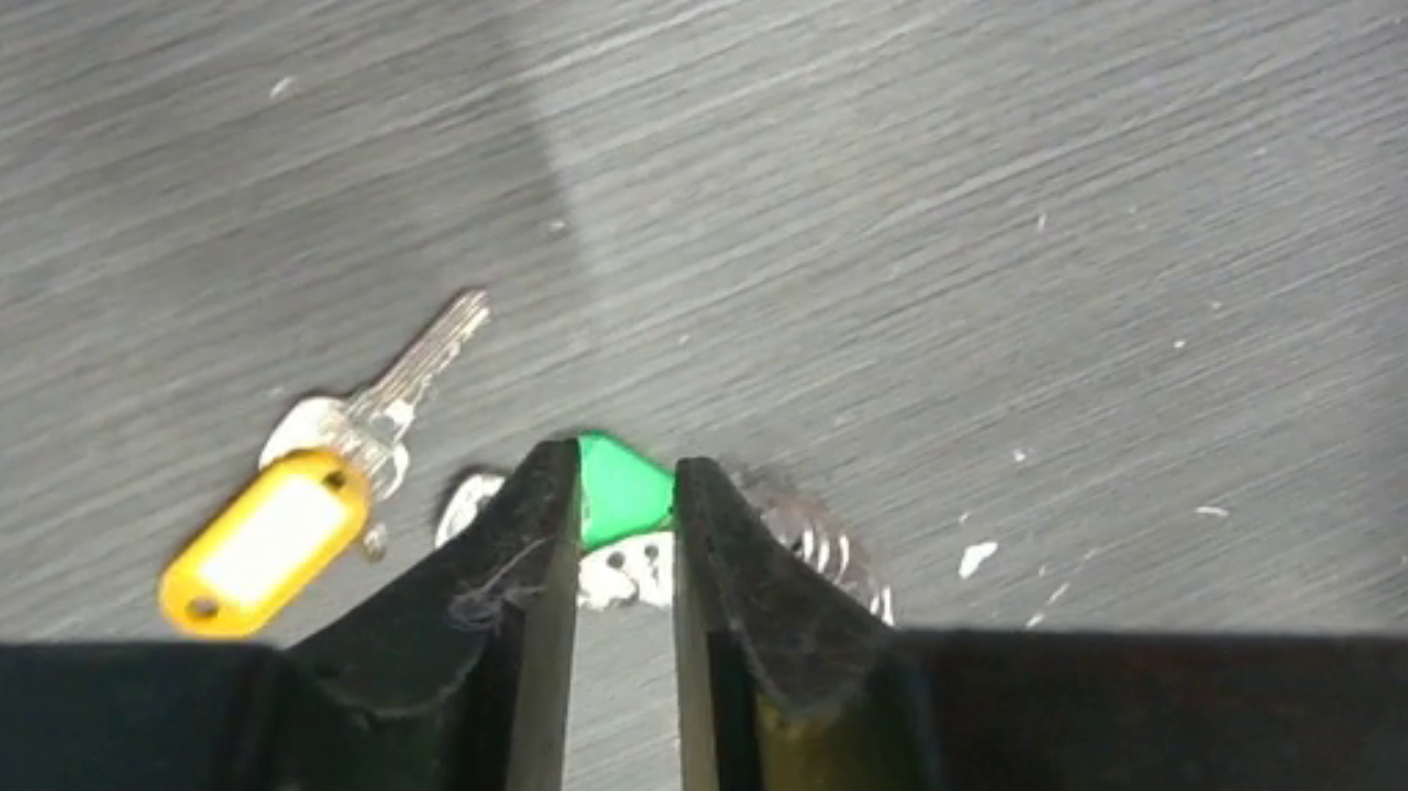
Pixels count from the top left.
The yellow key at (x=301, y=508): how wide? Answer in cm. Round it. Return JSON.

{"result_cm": 2}

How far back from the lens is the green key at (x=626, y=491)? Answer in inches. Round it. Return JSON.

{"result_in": 9}

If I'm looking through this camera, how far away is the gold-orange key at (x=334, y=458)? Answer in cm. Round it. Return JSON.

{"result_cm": 21}

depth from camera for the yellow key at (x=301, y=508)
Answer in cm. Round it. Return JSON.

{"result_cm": 21}

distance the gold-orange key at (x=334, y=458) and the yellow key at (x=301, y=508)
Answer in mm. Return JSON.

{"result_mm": 12}

